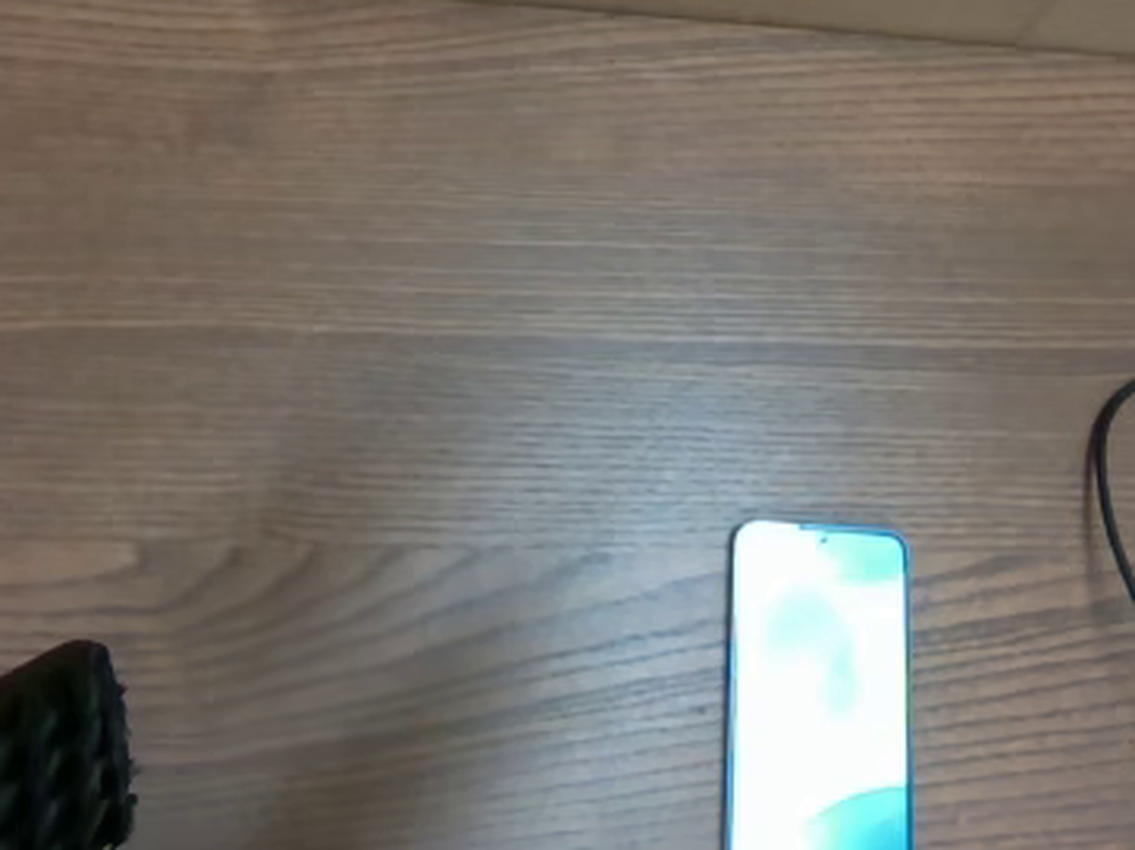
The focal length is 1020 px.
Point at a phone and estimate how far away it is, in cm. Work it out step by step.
Position in the image: (819, 770)
Edges: (728, 710), (907, 710)
Size in the image = 907 − 728 = 179 px
Actual size ≈ 7.5 cm
Depth = focal length × actual size ÷ size in the image = 1020 × 7.5 ÷ 179 = 42.7 cm
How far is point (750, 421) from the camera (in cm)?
44.9
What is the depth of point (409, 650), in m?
0.403
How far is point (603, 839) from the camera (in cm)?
39.5
